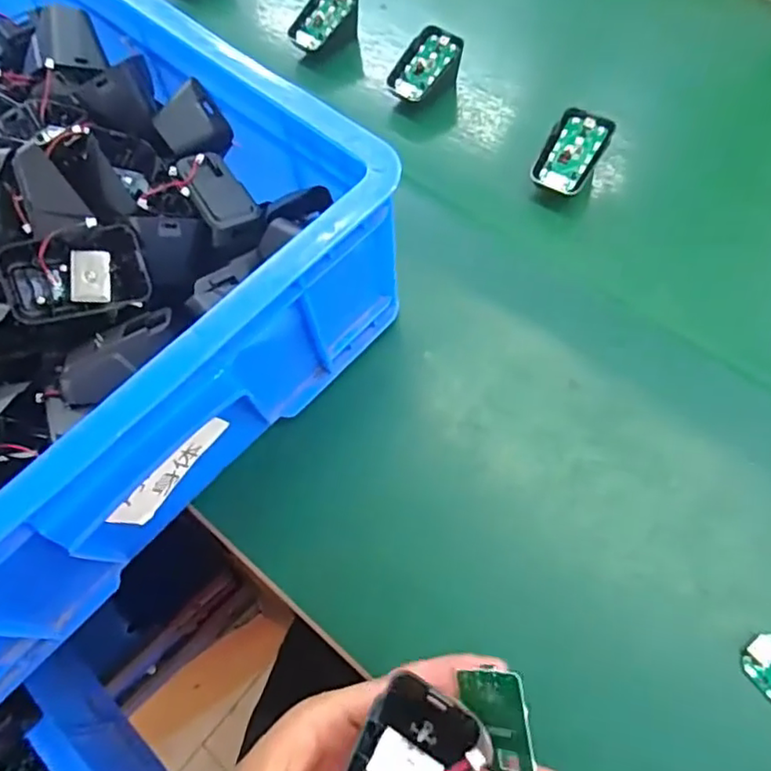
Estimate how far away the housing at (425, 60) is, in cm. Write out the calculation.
Opposite edges: (454, 34), (405, 102)
Real span ≈ 7.5 cm
Span in the image = √((454 - 405)² + (102 - 34)²) = 84 px
Focal length ≈ 600 px
Depth = focal length · real span / span in the image = 600 · 7.5 / 84 = 53.6 cm
